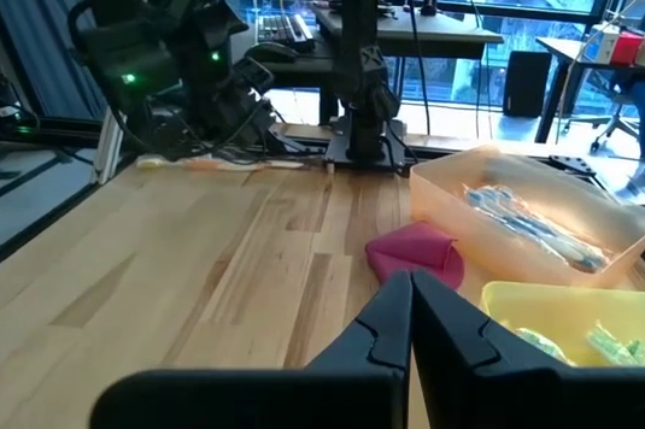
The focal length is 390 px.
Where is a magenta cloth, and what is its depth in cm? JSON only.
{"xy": [414, 247], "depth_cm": 43.7}
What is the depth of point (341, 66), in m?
0.55
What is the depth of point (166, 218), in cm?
48.2
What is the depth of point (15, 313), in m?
0.34
